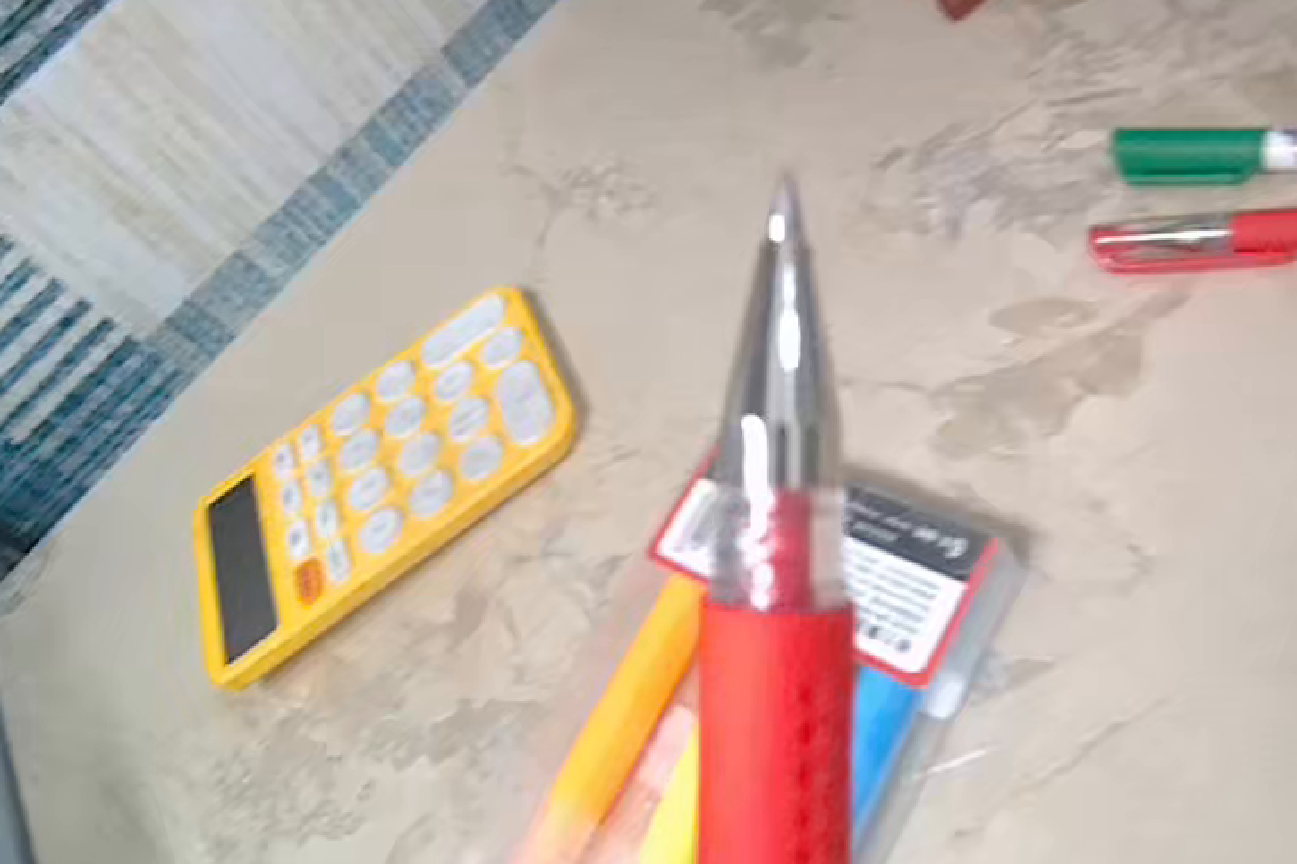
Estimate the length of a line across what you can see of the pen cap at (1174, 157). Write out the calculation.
True span: about 3.8 cm
Edge pixels: (1113, 157), (1263, 157)
Apparent span = 1263 - 1113 = 150 px
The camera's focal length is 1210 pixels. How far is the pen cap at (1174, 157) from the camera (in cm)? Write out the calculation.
Distance from the camera = focal length * true span / apparent span = 1210 * 3.8 / 150 = 30.7 cm
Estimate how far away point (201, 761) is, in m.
0.39
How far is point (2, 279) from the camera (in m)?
0.53
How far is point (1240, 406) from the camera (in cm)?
28.8
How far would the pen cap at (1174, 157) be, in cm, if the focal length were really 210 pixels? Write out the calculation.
Distance from the camera = focal length * true span / apparent span = 210 * 3.8 / 150 = 5.3 cm
